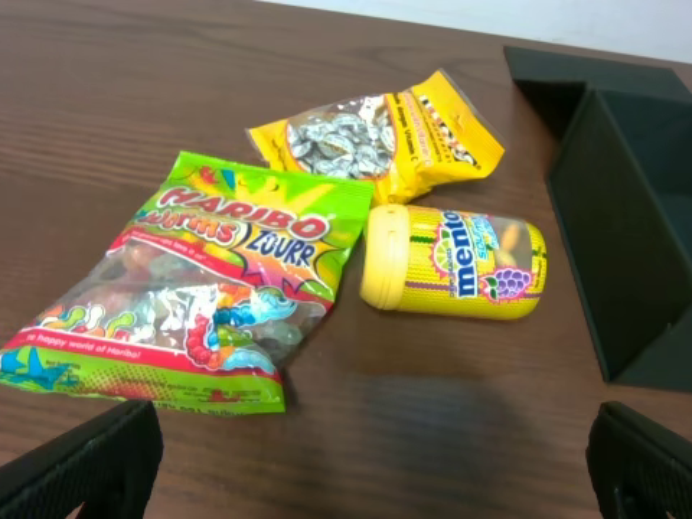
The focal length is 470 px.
Please compare the surface at 330,277 and the surface at 398,201 and say which is nearer to the camera. Return JSON.
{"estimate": "surface at 330,277"}

Of the surface at 456,485 and the surface at 300,143, which is a longer way from the camera? Return JSON.
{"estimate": "surface at 300,143"}

I'd like to know the distance between the surface at 410,382 and the surface at 398,201. Use inches. Roughly is fine. Return JSON.
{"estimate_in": 5}

what is distance of the surface at 48,384 to the camera
Use inches. Roughly is fine. Return JSON.
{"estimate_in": 8}

distance from the surface at 369,437 to the surface at 456,485, in inches? Roughly is fine. Return JSON.
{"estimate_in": 2}

Could you work out the distance between the surface at 48,384 and the surface at 300,143, in inches? Roughly is fine. Return JSON.
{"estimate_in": 8}

